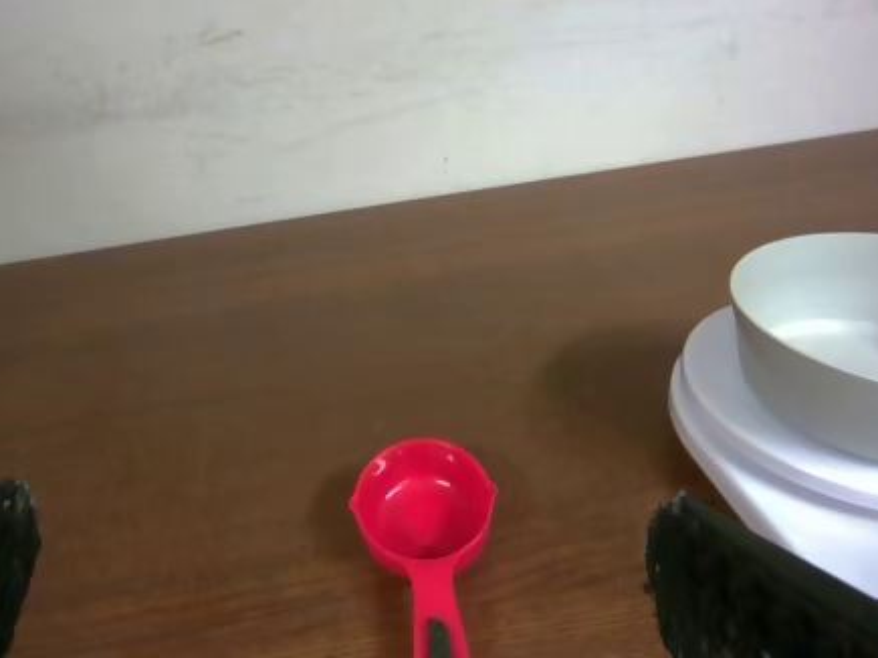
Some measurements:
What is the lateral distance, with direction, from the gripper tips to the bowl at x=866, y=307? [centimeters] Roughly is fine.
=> 25 centimeters right
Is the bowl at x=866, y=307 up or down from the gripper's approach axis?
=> down
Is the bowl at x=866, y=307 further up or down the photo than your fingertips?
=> up
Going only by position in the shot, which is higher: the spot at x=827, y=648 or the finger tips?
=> the finger tips
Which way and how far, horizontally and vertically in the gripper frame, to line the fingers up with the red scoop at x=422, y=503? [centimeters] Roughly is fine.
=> 3 centimeters right / 15 centimeters down
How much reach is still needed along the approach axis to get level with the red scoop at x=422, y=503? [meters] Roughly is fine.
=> 0.16 meters
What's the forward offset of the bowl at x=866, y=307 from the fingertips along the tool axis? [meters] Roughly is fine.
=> 0.21 meters
